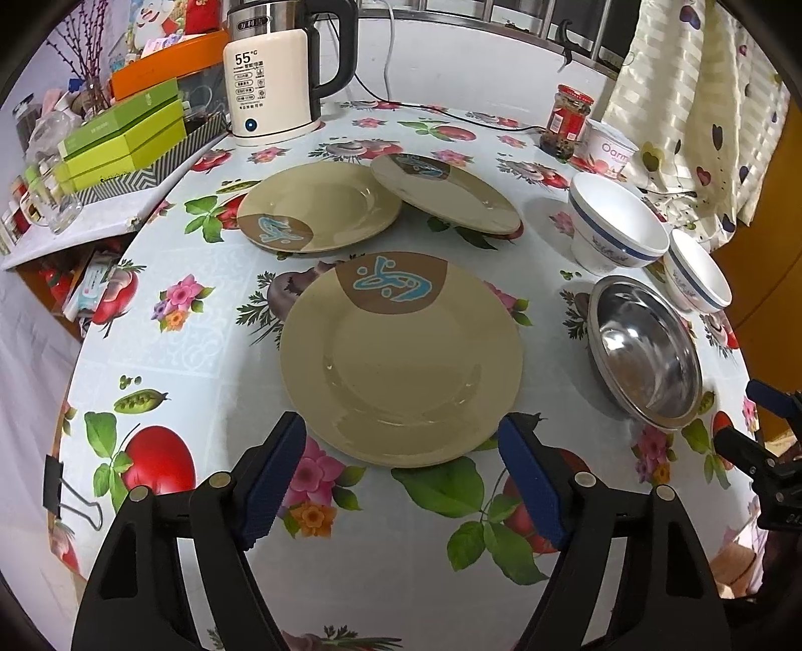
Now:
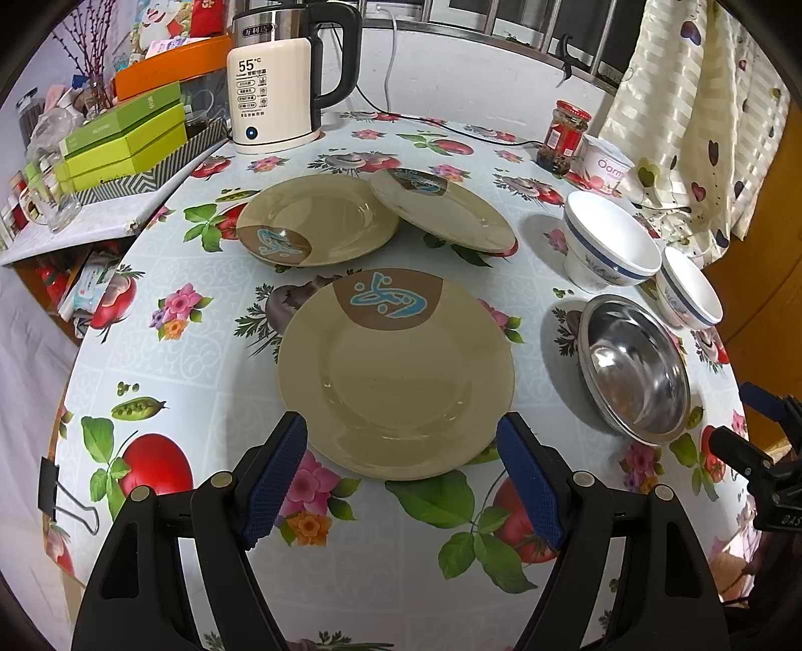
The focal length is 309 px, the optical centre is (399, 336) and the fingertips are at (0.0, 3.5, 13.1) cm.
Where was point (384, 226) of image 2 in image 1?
[387, 210]
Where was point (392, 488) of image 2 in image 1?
[398, 476]
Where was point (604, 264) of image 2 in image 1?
[612, 245]
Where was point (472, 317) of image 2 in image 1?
[478, 300]
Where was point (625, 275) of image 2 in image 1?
[633, 255]
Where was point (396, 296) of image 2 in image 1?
[400, 280]
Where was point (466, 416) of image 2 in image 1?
[475, 401]
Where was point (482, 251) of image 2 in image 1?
[488, 233]
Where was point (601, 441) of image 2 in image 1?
[613, 426]
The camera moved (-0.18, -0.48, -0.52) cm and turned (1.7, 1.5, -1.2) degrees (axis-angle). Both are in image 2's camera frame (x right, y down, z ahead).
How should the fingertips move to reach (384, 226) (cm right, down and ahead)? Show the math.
In image 1: (387, 210)
Lens distortion: small
With the camera's turn undone = (387, 210) rotated by (-1.7, -1.5, 1.2) degrees = (382, 220)
Shift in y = 220 - 226 = -6 px, too small to triangulate
Depth: about 25.4 cm
Right of the camera: about -1.3 cm
Down from the camera: about -9.4 cm
Offset = (right, down, depth) - fingertips = (-1.3, -9.4, 25.4) - (0.0, 3.5, 13.1) = (-1.3, -12.9, 12.3) cm
Would closing now pinch that exact spot? no
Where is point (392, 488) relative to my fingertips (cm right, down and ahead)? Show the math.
In image 1: (398, 476)
Lens distortion: small
With the camera's turn undone = (398, 476) rotated by (-1.7, -1.5, 1.2) degrees = (387, 487)
Shift in x = 387 - 392 = -5 px, too small to triangulate
Depth: about 15.7 cm
Right of the camera: about -0.4 cm
Down from the camera: about 8.4 cm
Offset = (right, down, depth) - fingertips = (-0.4, 8.4, 15.7) - (0.0, 3.5, 13.1) = (-0.4, 4.9, 2.6) cm
Would closing now pinch that exact spot? no
